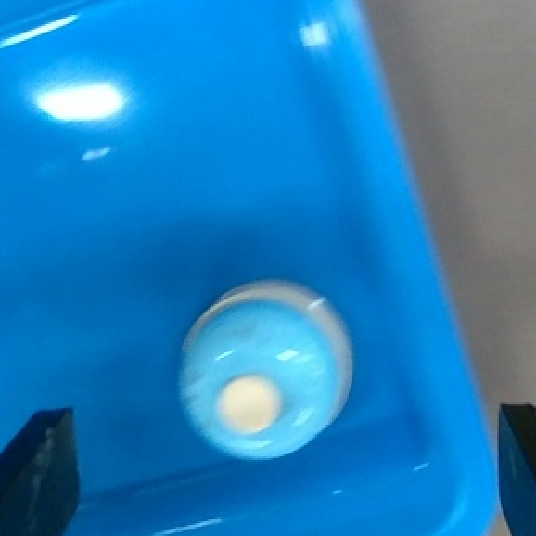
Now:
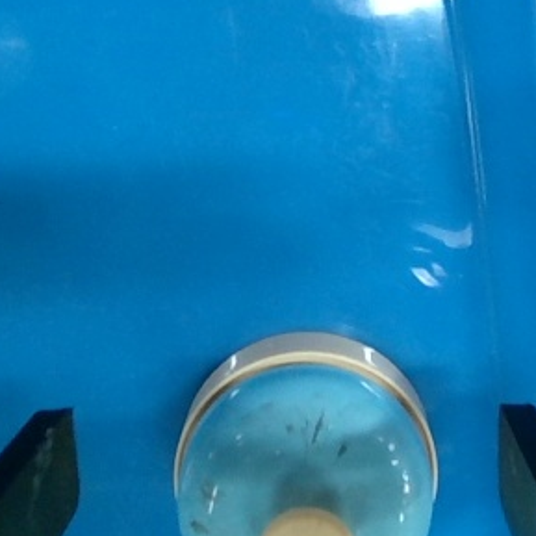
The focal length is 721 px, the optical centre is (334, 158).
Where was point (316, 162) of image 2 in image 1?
[239, 173]
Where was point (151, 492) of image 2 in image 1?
[177, 396]
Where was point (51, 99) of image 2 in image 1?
[77, 160]
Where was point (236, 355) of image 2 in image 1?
[212, 301]
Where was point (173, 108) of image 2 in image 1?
[148, 154]
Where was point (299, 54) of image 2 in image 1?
[217, 108]
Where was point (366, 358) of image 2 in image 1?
[288, 291]
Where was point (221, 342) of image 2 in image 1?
[202, 295]
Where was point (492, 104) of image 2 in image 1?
[334, 120]
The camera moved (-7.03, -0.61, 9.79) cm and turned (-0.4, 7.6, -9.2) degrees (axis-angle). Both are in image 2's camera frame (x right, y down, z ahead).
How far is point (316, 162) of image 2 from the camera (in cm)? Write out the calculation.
Match in image 1: (239, 173)
Lens distortion: small
Corrected for the turn = (239, 173) rotated by (0.4, -7.6, 9.2) degrees = (139, 145)
Disparity in x = 139 - 316 = -177 px
Pixels from centre = 139 - 334 = -195 px
Depth = (focal length * move right - pixels from centre * move ahead) / disparity = (721 * (-7.03) - (-195) * 9.79) / (-177) = (-5068.63 - (-1909.05)) / (-177) = -3159.58 / (-177) = 17.9 cm
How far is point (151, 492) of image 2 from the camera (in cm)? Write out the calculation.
Match in image 1: (177, 396)
Lens distortion: small
Corrected for the turn = (177, 396) rotated by (0.4, -7.6, 9.2) degrees = (36, 363)
Disparity in y = 363 - 492 = -129 px
Pixels from centre = 363 - 158 = 205 px
Depth = (focal length * move down - pixels from centre * move ahead) / disparity = (721 * (-0.61) - 205 * 9.79) / (-129) = (-439.81 - 2006.95) / (-129) = -2446.76 / (-129) = 19.0 cm
